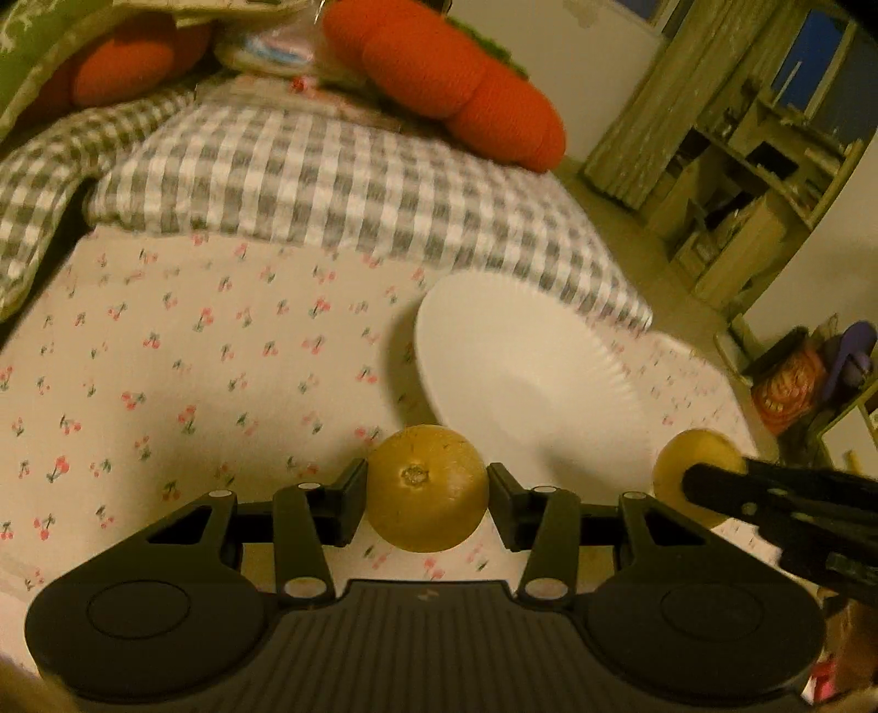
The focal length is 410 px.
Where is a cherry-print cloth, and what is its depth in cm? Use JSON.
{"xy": [172, 369], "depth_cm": 22.7}
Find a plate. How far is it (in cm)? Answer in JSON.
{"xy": [513, 369], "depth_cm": 31.9}
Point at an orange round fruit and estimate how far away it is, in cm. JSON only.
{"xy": [428, 479], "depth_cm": 14.0}
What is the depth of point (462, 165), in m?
0.395
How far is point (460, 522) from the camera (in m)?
0.140
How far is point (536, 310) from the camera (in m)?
0.334
